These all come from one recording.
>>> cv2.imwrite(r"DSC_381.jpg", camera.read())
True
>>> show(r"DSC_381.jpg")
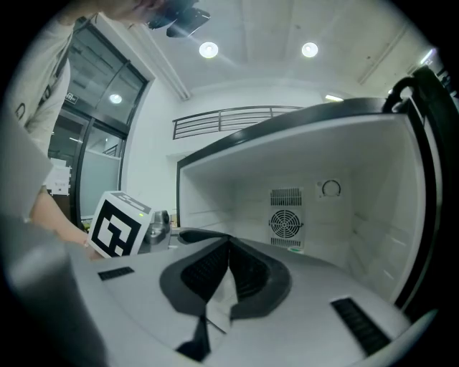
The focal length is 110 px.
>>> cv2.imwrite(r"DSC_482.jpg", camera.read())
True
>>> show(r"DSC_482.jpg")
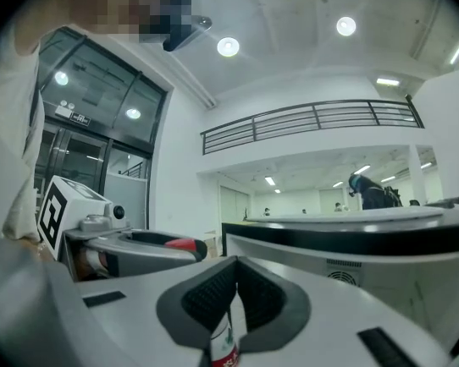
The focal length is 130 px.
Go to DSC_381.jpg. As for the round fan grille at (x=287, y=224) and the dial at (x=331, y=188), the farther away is the round fan grille.
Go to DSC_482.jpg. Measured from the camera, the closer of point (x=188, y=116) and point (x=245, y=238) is point (x=245, y=238).
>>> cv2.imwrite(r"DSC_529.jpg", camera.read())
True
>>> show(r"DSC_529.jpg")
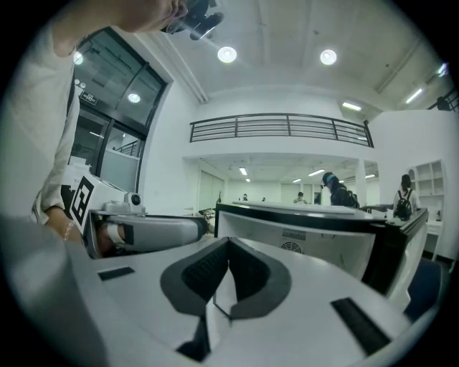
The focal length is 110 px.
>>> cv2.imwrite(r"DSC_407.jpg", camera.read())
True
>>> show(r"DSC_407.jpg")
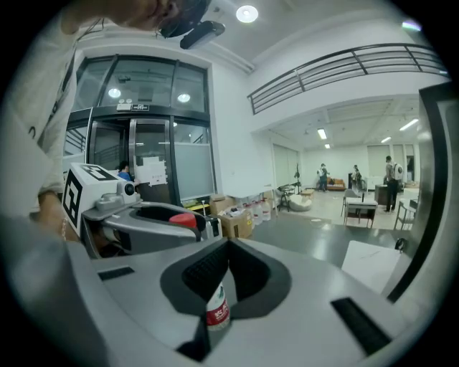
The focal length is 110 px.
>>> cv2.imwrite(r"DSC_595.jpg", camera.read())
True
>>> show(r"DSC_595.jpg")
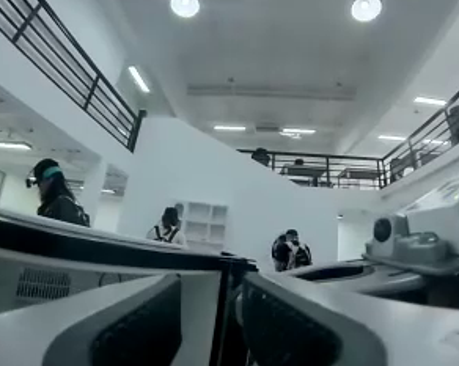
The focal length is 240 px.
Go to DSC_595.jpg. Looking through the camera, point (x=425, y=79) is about 4.81 metres away.
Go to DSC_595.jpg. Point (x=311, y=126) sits 7.69 metres from the camera.
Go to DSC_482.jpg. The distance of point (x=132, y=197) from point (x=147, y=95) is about 2.52 metres.
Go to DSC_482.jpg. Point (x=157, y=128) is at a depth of 2.79 metres.
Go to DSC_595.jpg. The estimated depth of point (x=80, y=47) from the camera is 2.84 metres.
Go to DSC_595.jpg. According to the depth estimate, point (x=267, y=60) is 5.32 metres from the camera.
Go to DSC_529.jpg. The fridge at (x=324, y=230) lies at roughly 0.15 metres from the camera.
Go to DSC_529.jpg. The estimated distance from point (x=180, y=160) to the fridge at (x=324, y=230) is 3.52 metres.
